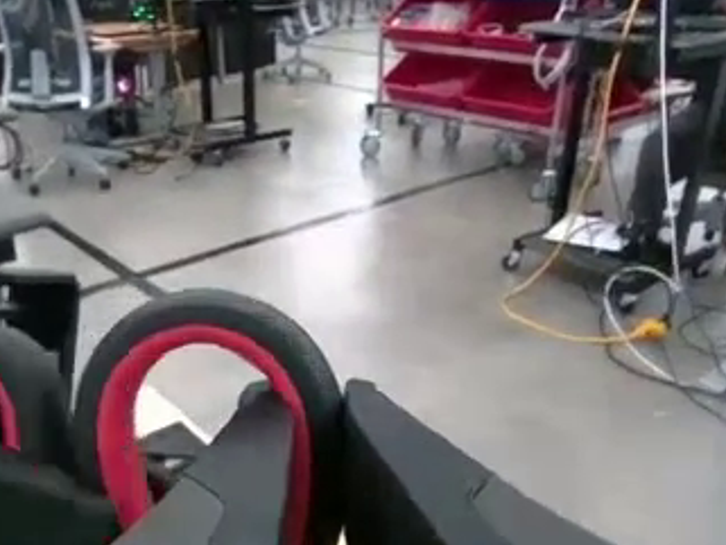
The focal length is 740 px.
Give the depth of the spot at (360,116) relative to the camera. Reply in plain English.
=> The spot at (360,116) lies at roughly 5.62 metres from the camera.
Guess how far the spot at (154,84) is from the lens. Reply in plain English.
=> In camera coordinates, the spot at (154,84) has a depth of 4.69 metres.
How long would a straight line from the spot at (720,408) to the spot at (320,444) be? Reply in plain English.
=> The Euclidean distance from the spot at (720,408) to the spot at (320,444) measures 2.63 metres.
